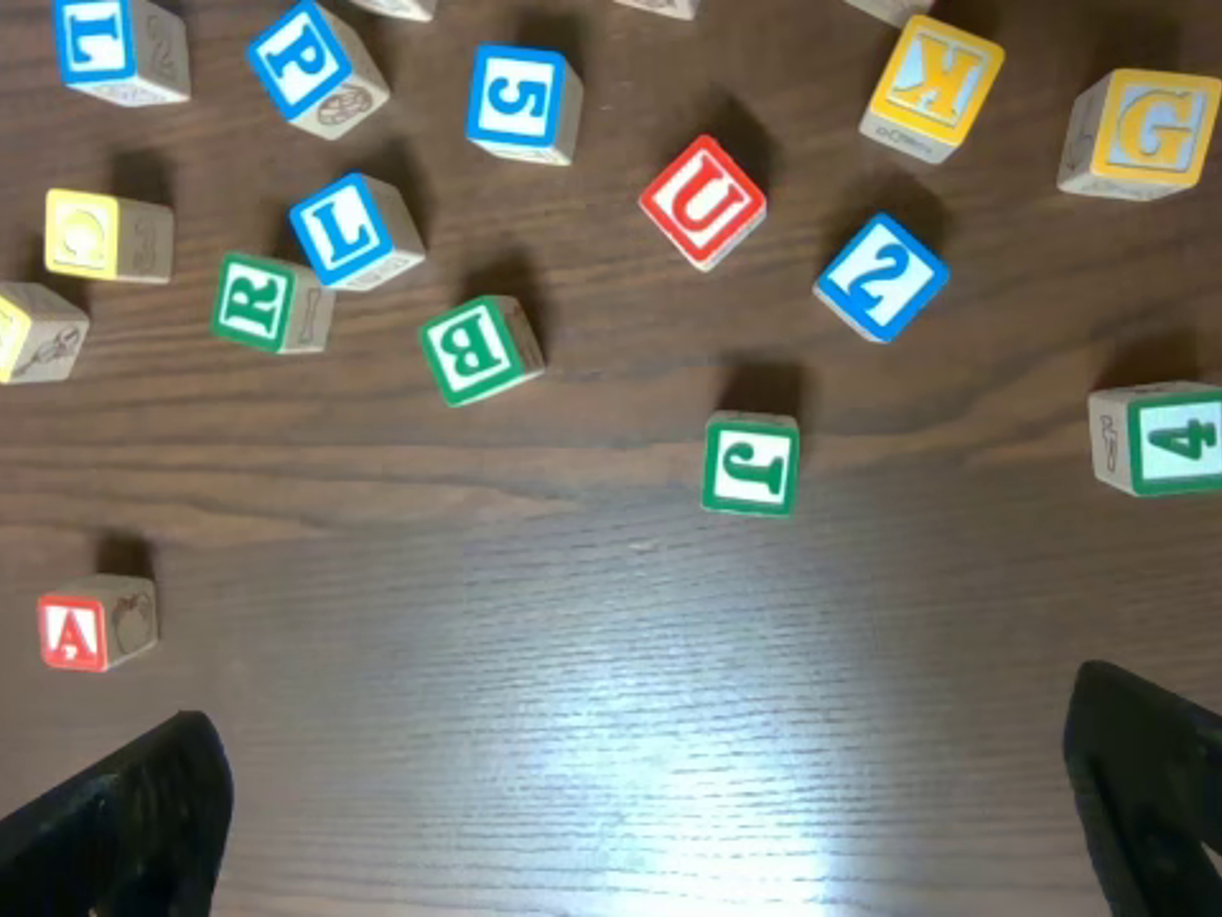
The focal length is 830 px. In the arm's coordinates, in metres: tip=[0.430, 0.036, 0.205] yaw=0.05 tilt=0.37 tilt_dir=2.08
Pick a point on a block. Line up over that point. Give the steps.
Block: at (1144, 115)
Where the gripper would land: (714, 506)
Offset right in the picture ≈ 0.122 m
Offset up in the picture ≈ 0.120 m
Picture right, in the arm's axes = (cos(yaw), sin(yaw)) = (cos(0.05), sin(0.05)) = (0.999, 0.050)
Picture up, in the arm's axes = (-sin(yaw), cos(yaw)) = (-0.050, 0.999)
Move = offset right * picture right + offset up * picture up = 0.122 * (0.999, 0.050) + 0.120 * (-0.050, 0.999) = (0.116, 0.126) m
Goal = tip + move = (0.430, 0.036) + (0.116, 0.126) = (0.546, 0.162) m
Distance to move = sqrt(0.116^2 + 0.126^2) = 0.171 m
Already lined up (within 0.02 m)? 0.171 >= 0.02, so no
